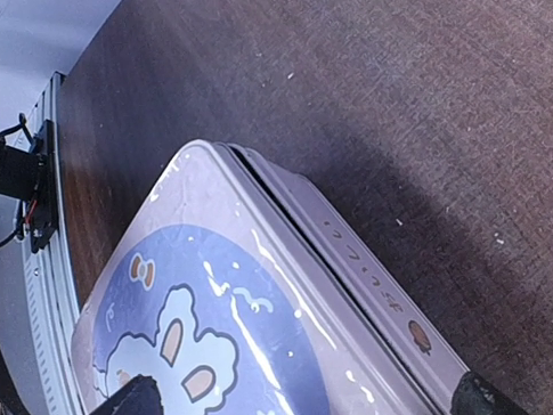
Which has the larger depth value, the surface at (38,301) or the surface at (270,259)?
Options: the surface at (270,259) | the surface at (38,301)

the surface at (38,301)

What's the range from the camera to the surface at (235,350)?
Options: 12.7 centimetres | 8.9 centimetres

12.7 centimetres

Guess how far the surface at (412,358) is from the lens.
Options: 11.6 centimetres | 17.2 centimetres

11.6 centimetres

